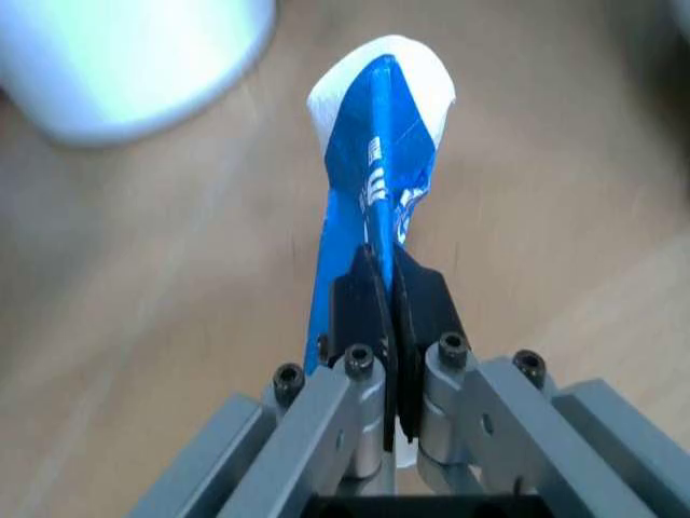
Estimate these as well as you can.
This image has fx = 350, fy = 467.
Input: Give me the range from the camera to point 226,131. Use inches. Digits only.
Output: 14.0
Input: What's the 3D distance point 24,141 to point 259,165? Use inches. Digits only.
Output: 11.7
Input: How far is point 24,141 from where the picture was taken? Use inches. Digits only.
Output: 15.6
